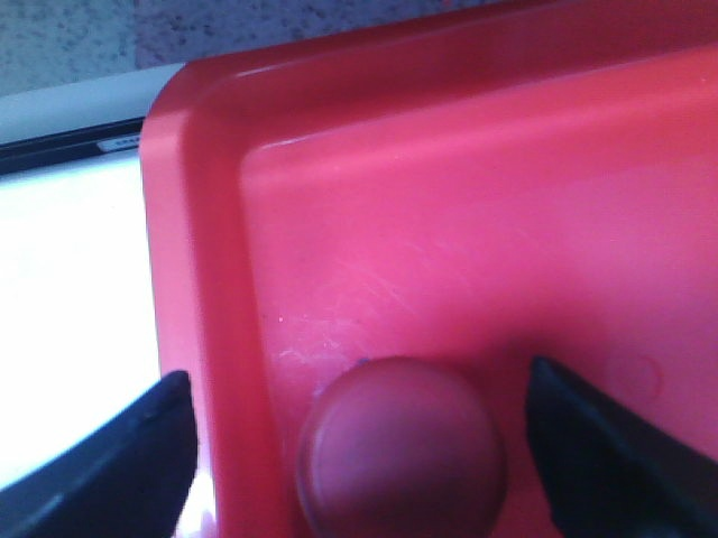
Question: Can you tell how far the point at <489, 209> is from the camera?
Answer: The range from the camera to the point at <489, 209> is 19.0 cm.

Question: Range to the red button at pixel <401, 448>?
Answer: From where the picture was taken, the red button at pixel <401, 448> is about 9.7 cm away.

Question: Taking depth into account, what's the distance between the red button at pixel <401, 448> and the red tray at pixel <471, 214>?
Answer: The direct distance between the red button at pixel <401, 448> and the red tray at pixel <471, 214> works out to 10.9 cm.

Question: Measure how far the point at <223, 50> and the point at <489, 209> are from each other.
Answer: The distance of the point at <223, 50> from the point at <489, 209> is about 9.9 cm.

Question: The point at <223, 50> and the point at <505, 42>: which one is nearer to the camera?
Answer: Checking the point at <223, 50> against the point at <505, 42>, the one with less depth is the point at <223, 50>.

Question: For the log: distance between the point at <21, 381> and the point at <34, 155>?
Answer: The real-world distance between the point at <21, 381> and the point at <34, 155> is approximately 8.2 cm.

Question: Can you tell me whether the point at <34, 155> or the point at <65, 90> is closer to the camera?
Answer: Between the point at <65, 90> and the point at <34, 155>, the nearer to the camera turns out to be the point at <65, 90>.

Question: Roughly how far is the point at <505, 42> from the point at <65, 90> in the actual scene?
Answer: From the point at <505, 42> to the point at <65, 90> it is 14.0 cm.

